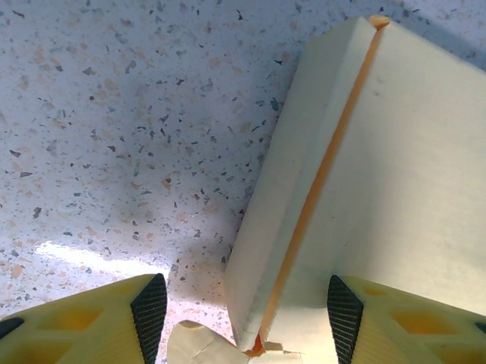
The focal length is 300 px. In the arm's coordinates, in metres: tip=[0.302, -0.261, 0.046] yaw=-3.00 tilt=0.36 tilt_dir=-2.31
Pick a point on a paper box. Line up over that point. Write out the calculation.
Paper box: at (395, 189)
Going straight down, the gripper lands at: (241, 278)
Gap right in the image ≈ 0.048 m
Gap up in the image ≈ 0.031 m
Image right, in the arm's axes = (cos(yaw), sin(yaw)) = (cos(-3.00), sin(-3.00)) = (-0.990, -0.141)
Image up, in the arm's axes = (-sin(yaw), cos(yaw)) = (0.141, -0.990)
Move = gap right · image right + gap up · image up = 0.048 · (-0.990, -0.141) + 0.031 · (0.141, -0.990) = (-0.043, -0.037) m
New position = tip + move = (0.302, -0.261) + (-0.043, -0.037) = (0.259, -0.298) m
Distance to move = √((-0.043)² + (-0.037)²) = 0.057 m
Lined up before moving (within 0.02 m)? 0.057 ≥ 0.02, so no
